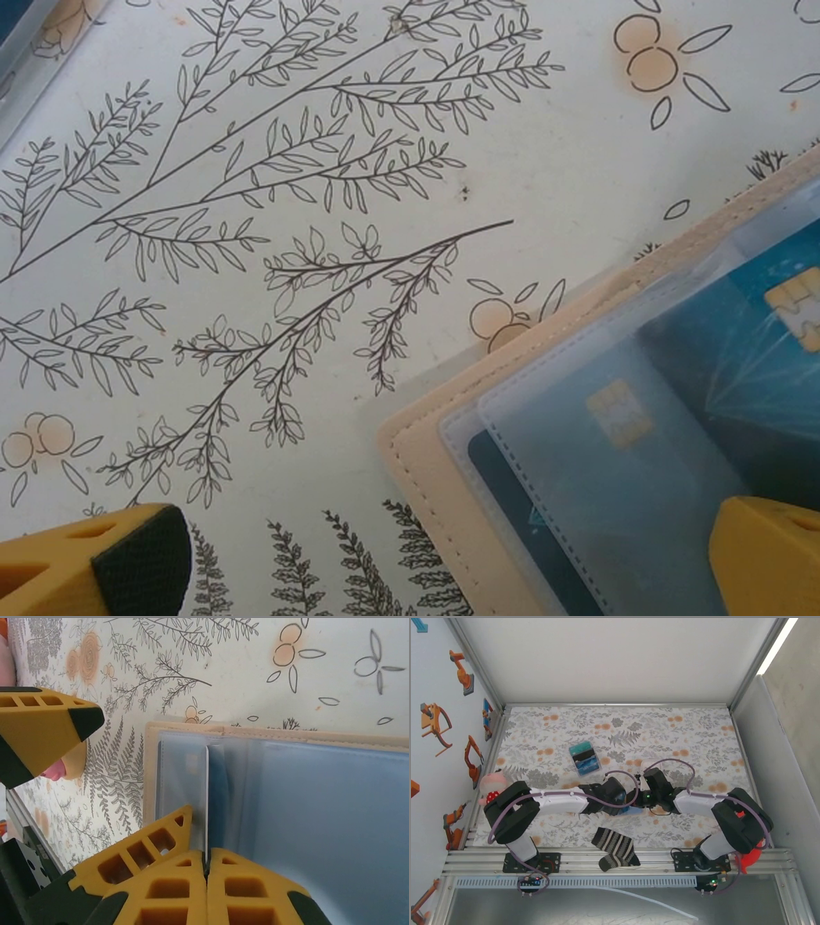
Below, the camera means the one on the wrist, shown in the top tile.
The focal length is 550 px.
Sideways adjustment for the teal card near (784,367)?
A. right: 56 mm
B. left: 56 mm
A.
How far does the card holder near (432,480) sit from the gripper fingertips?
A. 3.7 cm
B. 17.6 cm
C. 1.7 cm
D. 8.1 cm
C.
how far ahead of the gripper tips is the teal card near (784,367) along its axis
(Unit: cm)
1.0 cm
